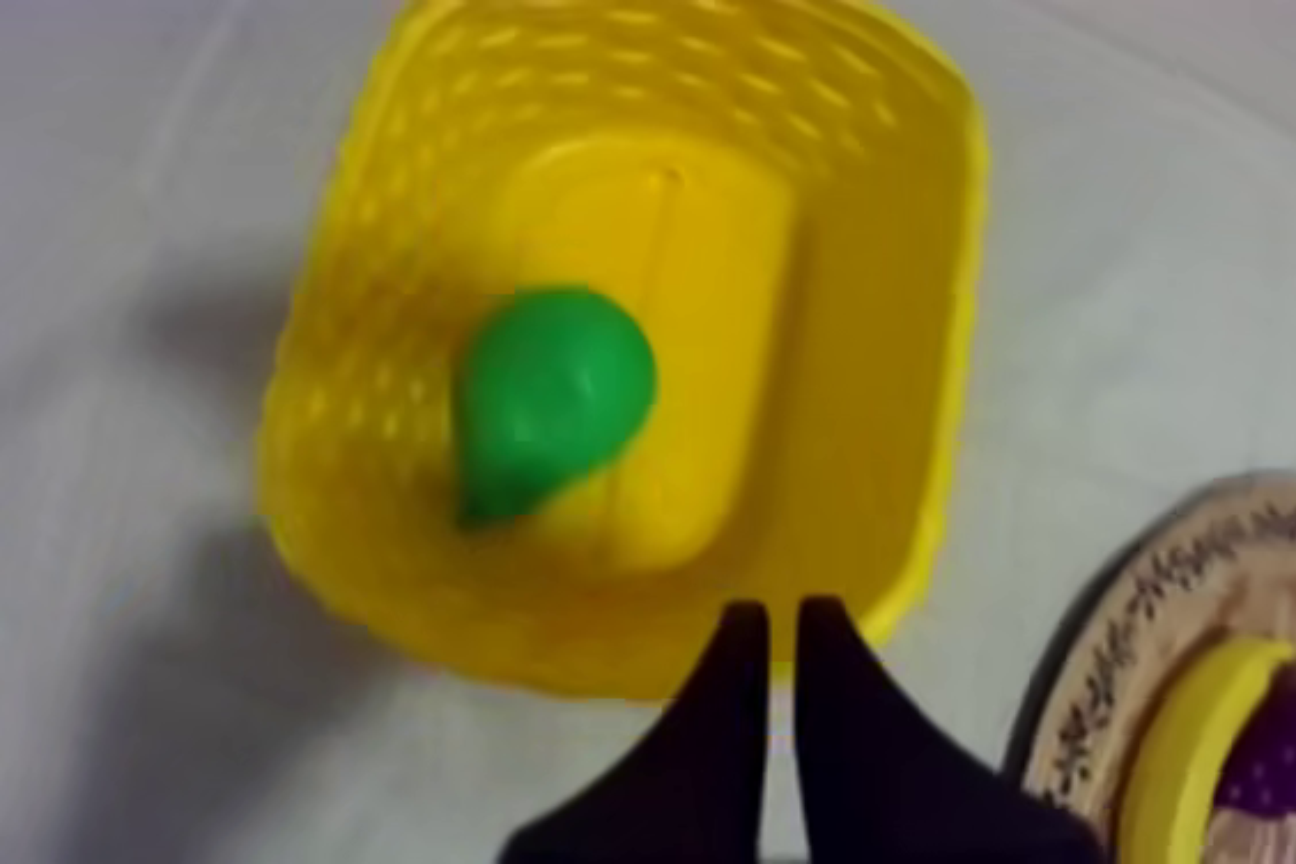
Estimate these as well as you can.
Say the depth of the yellow basket.
The depth is 10.4 inches.
Say the depth of the pear.
The depth is 11.1 inches.
Width of the pear please.
Best guess: 2.8 inches.
